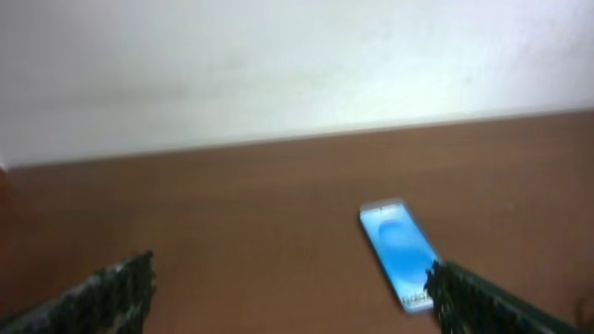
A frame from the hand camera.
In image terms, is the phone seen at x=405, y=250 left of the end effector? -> No
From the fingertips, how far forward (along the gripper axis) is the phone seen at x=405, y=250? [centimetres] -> 24.8
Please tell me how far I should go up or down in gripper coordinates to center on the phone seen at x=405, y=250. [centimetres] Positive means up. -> -21.0
